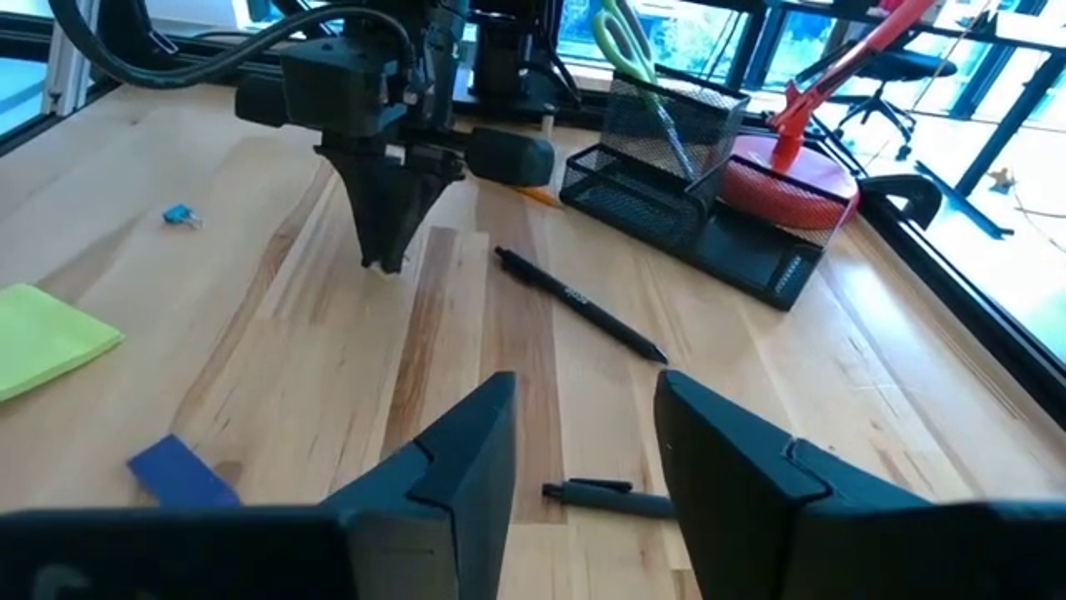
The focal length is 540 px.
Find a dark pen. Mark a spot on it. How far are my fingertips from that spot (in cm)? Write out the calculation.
Where the fingertips would meet: at (597, 393), depth ~ 10.9 cm
Dark pen: at (520, 267), depth ~ 37.3 cm
Forward = object depth - fingertip depth = 37.3 - 10.9 = 26.4 cm
Right of the fingertips ~ -2.7 cm
Down from the fingertips ~ -4.2 cm
Straight-line distance = sqrt(forward**2 + right**2 + down**2) = sqrt(26.4**2 + (-2.7)**2 + (-4.2)**2) = 26.9 cm
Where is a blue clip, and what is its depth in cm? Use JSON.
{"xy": [179, 215], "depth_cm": 36.4}
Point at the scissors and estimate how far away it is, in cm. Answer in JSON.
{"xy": [620, 35], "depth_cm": 42.8}
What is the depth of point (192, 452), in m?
0.239
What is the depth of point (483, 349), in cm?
31.7
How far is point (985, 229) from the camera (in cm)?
247.1
